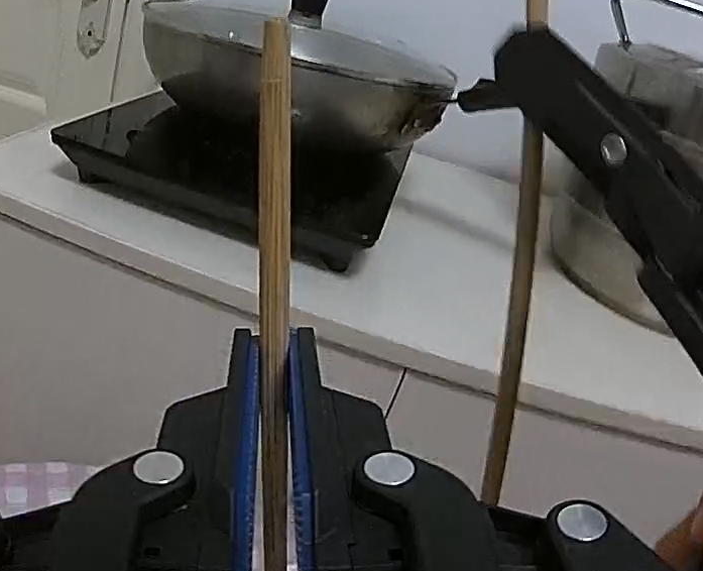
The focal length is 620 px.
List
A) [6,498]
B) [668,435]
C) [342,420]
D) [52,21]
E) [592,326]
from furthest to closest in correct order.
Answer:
[52,21], [592,326], [668,435], [6,498], [342,420]

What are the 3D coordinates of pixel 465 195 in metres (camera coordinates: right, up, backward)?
(0.138, 0.105, -0.736)

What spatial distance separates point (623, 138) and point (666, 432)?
38.2 cm

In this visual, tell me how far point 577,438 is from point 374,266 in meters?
0.21

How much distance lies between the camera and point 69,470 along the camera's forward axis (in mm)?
320

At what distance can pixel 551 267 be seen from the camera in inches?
24.04

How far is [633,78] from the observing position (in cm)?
50.2

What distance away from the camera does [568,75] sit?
0.12m

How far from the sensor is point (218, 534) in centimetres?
7.2

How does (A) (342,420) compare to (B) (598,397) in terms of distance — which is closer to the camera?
(A) (342,420)

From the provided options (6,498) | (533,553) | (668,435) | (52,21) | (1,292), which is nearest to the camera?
(533,553)

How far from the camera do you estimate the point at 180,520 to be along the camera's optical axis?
0.243 feet

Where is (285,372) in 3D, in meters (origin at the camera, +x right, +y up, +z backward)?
(-0.011, -0.016, -0.111)

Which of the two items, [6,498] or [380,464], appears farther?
[6,498]

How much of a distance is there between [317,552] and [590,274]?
1.791 feet

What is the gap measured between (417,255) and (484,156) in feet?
1.17

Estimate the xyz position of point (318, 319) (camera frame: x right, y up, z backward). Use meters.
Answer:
(-0.022, -0.023, -0.421)

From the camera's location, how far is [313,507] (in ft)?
0.26

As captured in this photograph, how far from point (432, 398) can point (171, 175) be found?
0.26m

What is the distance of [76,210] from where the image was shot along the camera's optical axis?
0.44 meters

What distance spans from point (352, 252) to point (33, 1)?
782mm

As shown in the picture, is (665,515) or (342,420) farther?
(665,515)

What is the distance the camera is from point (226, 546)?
71 mm
